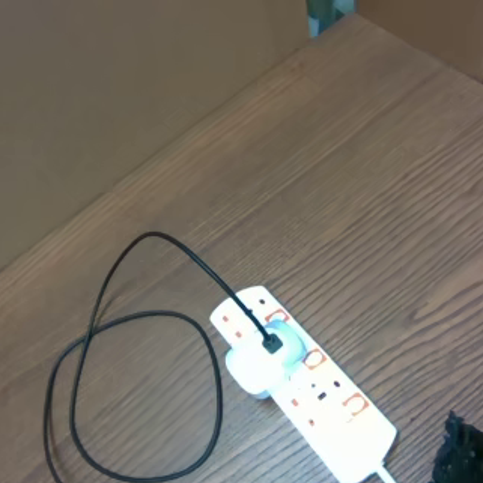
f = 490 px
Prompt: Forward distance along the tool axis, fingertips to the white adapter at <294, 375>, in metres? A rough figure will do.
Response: It's 0.29 m.

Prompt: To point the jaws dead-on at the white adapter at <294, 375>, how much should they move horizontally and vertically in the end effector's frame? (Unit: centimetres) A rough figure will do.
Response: Move the gripper 8 cm right and 20 cm down.

